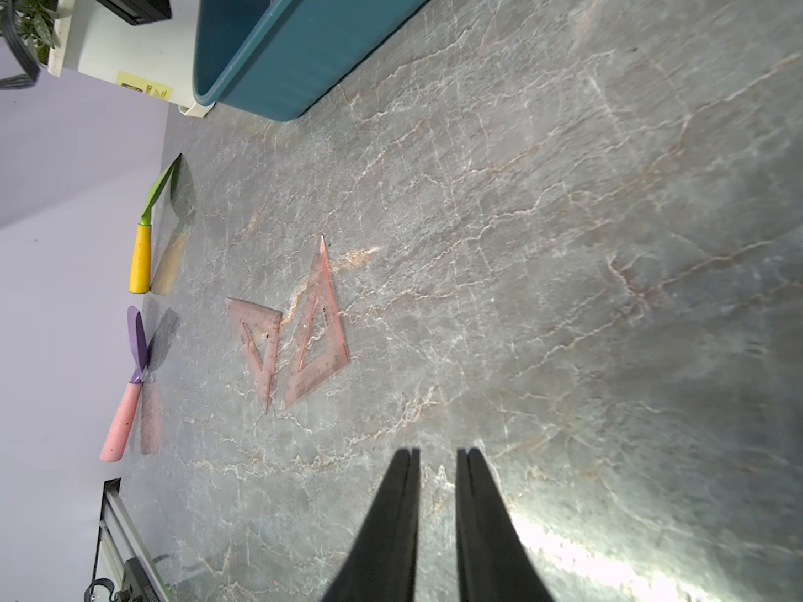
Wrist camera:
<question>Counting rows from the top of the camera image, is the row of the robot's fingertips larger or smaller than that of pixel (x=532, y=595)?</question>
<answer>smaller</answer>
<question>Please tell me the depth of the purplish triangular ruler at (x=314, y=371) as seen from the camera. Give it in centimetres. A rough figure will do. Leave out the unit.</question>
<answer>24</answer>
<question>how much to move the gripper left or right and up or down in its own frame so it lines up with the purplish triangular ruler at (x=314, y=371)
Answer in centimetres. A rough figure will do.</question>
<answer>left: 8, down: 8</answer>
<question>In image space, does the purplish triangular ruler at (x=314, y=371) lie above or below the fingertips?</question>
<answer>above</answer>
